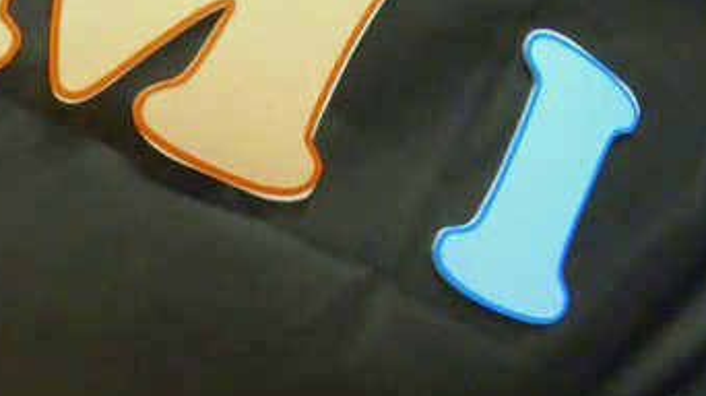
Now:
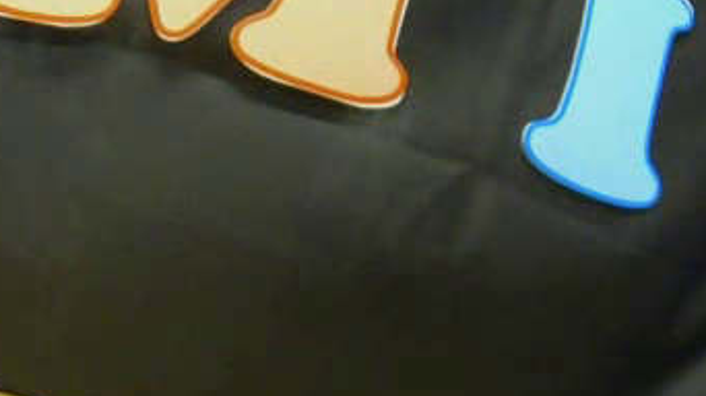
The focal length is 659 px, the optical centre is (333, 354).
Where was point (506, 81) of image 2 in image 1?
[428, 179]
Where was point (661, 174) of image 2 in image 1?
[571, 289]
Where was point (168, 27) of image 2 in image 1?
[66, 86]
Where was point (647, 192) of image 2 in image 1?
[553, 308]
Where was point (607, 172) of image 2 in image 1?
[516, 285]
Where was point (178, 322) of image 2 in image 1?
out of view
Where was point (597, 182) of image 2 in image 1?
[504, 296]
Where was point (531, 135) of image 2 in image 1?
[443, 241]
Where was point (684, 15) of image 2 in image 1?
[629, 116]
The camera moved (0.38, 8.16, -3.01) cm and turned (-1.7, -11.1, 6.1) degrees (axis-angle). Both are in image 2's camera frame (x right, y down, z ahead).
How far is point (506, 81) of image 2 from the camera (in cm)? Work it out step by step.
Same point in image 1: (428, 179)
Lens distortion: too large to triangulate
Depth: about 52.2 cm
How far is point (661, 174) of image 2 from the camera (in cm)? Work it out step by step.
Same point in image 1: (571, 289)
Lens distortion: too large to triangulate
Depth: about 60.7 cm
